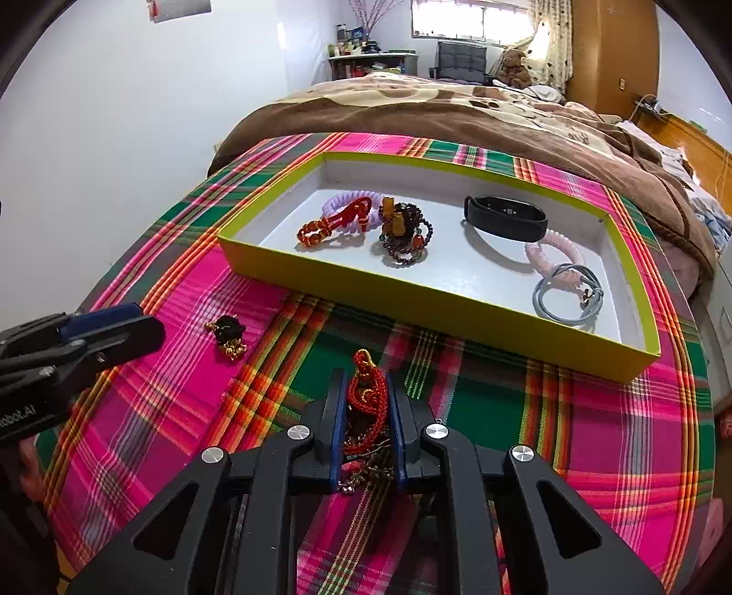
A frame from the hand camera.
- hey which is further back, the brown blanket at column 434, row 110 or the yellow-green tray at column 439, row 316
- the brown blanket
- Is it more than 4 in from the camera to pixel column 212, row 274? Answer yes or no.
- yes
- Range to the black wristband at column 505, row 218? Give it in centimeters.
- 16.4 cm
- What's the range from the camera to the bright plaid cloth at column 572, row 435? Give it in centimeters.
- 10.0 cm
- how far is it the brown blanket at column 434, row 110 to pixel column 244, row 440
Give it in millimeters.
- 861 mm
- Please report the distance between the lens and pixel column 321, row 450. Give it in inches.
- 2.8 in
